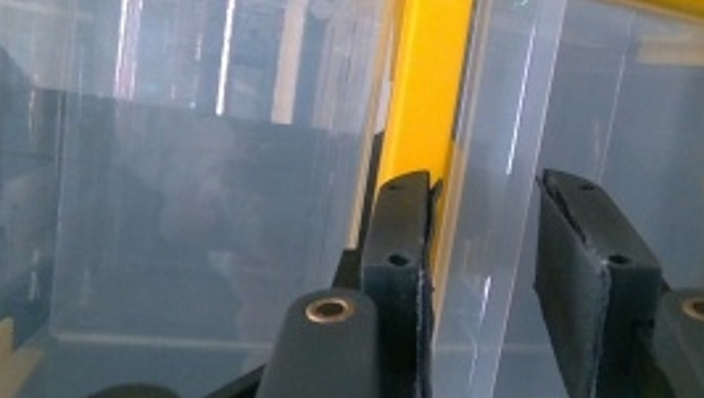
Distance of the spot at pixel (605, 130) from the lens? Approx. 0.117 m
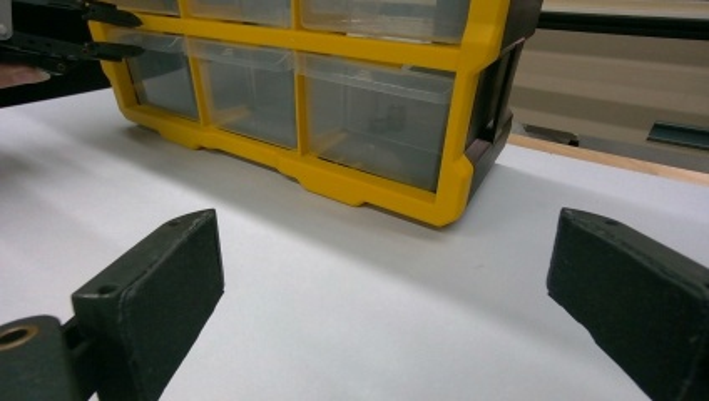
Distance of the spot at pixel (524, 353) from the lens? Approx. 0.173 m
